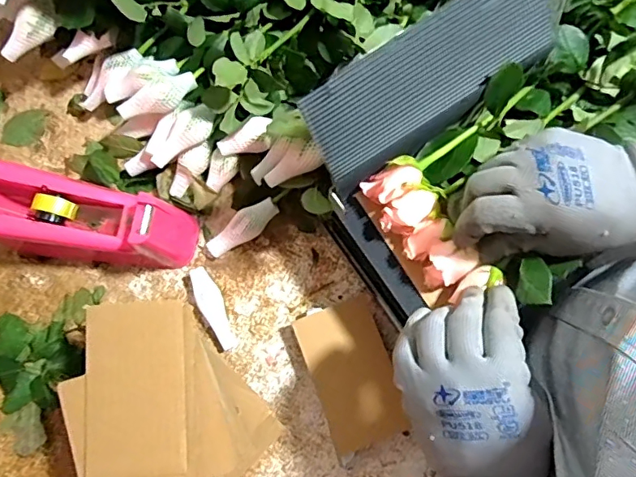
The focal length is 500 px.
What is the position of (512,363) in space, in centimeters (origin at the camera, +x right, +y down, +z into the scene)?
(11.9, 7.7, 30.6)

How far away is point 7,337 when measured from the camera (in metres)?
0.51

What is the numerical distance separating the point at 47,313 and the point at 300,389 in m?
0.28

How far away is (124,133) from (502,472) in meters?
0.48

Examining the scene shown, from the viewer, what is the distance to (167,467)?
396 mm

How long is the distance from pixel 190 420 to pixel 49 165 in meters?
0.34

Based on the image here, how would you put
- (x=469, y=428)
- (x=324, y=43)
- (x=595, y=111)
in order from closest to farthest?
(x=469, y=428)
(x=595, y=111)
(x=324, y=43)

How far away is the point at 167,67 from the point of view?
52.0 cm

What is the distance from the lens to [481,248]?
38.2 cm

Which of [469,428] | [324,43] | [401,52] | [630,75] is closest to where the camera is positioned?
[469,428]

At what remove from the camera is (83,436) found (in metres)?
0.40

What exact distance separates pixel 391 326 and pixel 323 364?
0.288ft

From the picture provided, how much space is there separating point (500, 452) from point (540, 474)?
0.102 ft

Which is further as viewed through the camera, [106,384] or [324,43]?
[324,43]

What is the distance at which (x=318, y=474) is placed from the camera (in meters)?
0.50

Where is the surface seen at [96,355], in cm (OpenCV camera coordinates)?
(-18.1, 9.6, 40.7)

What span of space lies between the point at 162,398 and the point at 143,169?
0.826 ft

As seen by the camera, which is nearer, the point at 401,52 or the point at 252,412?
the point at 401,52

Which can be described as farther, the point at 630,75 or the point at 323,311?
the point at 323,311

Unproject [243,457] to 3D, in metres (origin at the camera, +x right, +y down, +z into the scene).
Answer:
(-0.063, 0.186, 0.424)

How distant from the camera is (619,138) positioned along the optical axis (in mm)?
415

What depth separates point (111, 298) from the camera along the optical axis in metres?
0.53

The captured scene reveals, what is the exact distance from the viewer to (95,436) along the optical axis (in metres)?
0.40
